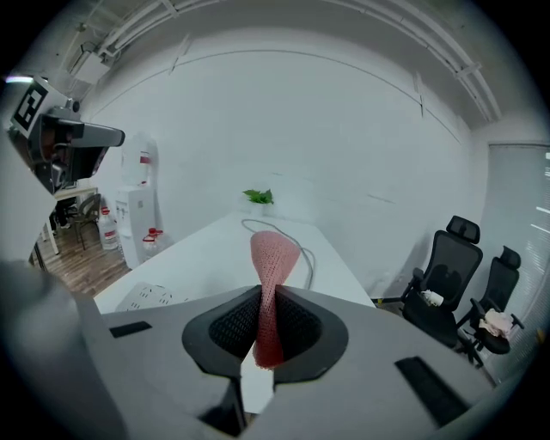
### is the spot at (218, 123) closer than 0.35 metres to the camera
nope

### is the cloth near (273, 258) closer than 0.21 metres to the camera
yep

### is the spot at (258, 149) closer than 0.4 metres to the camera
nope

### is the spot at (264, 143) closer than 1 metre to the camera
yep

